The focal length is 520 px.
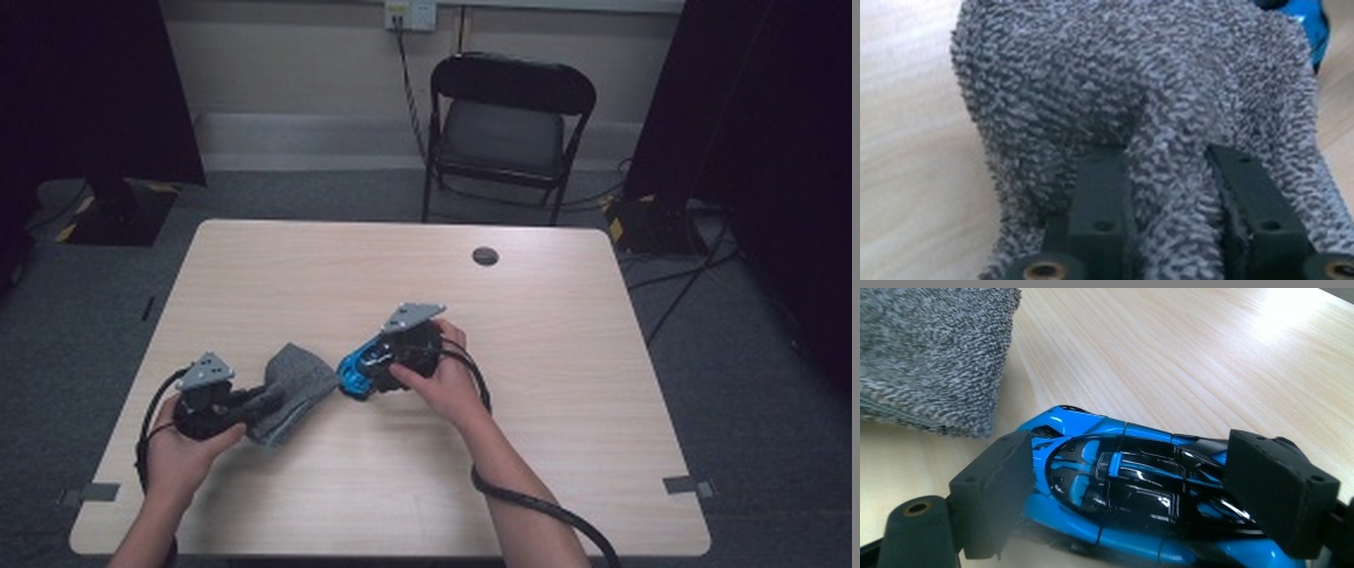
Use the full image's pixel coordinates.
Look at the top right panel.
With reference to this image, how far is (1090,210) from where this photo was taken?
73 mm

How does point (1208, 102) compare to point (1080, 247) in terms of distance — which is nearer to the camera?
point (1080, 247)

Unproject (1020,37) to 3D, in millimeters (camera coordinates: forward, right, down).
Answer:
(94, -15, -18)

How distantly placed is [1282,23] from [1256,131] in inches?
1.37

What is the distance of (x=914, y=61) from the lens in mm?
193

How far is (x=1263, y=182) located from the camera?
3.08 inches

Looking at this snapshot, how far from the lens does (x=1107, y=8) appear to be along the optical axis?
9.8cm

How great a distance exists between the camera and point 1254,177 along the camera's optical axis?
79 millimetres

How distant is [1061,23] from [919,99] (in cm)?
10.5

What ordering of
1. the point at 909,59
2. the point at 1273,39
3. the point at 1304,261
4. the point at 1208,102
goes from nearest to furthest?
the point at 1304,261, the point at 1208,102, the point at 1273,39, the point at 909,59

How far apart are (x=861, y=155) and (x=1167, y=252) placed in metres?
0.13

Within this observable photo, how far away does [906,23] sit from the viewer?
0.20m

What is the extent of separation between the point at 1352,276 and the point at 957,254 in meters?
0.11

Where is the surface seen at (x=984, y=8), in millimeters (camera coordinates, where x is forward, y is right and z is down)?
(99, -23, -25)

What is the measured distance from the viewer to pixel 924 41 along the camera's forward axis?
0.655ft

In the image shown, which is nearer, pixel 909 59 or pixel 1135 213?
pixel 1135 213

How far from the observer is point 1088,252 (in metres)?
0.07
